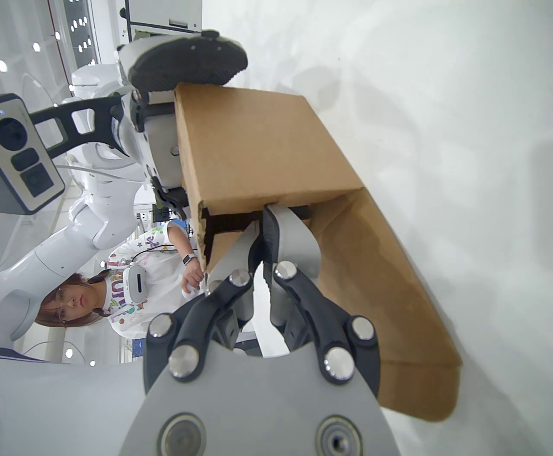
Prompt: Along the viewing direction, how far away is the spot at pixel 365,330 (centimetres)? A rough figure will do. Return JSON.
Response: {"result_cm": 6}

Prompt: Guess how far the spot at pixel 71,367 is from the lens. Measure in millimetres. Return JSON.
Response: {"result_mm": 336}

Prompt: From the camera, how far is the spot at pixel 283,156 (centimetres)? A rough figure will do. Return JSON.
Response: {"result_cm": 11}

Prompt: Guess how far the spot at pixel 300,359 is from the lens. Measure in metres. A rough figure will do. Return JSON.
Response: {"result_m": 0.06}

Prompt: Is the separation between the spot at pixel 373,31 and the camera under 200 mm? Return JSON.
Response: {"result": true}

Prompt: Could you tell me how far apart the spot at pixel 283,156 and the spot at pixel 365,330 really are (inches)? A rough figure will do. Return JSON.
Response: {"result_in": 3}

